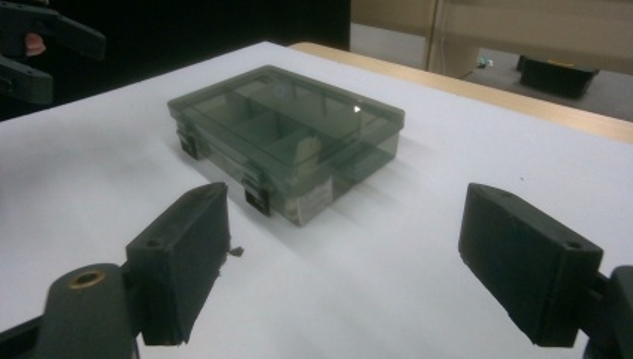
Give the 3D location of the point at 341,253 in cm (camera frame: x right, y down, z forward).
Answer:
(1.7, 5.2, 23.0)

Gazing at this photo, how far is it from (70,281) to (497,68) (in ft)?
8.070

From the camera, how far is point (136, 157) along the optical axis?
1.105ft

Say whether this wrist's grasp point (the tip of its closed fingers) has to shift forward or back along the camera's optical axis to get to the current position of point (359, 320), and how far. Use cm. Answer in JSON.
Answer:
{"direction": "forward", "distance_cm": 8.0}

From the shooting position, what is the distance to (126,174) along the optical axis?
31.5 cm

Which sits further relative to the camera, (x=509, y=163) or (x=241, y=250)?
(x=509, y=163)

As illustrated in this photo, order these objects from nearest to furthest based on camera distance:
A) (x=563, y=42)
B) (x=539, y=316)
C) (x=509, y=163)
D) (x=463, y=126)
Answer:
(x=539, y=316)
(x=509, y=163)
(x=463, y=126)
(x=563, y=42)

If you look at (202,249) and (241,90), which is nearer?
(202,249)

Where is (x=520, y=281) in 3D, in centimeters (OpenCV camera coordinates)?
(4.8, 2.4, 7.6)

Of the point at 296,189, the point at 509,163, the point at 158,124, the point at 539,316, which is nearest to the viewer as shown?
the point at 539,316

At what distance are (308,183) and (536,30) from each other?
1543mm

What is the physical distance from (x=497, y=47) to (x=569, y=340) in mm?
1698

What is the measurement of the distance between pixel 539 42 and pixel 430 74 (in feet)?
3.844

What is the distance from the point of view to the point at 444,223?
0.247m

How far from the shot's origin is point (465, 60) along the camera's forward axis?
1.904 metres

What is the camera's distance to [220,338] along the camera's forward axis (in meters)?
0.188

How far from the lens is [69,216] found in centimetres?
27.3

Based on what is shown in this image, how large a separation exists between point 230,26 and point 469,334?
3.588ft

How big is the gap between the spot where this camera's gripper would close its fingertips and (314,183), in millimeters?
121

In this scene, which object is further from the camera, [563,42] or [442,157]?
[563,42]

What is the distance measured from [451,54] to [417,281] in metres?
1.824

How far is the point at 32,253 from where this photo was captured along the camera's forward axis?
0.244 m

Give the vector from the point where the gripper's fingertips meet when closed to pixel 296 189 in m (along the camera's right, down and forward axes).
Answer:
(-0.023, 0.000, 0.112)

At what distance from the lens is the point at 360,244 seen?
0.770 feet

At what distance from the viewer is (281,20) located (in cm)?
120.4

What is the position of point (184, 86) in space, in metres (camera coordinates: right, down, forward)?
(-0.194, -0.137, 0.474)

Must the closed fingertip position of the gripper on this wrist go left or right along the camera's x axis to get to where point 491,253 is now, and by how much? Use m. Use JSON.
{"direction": "right", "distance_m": 0.038}
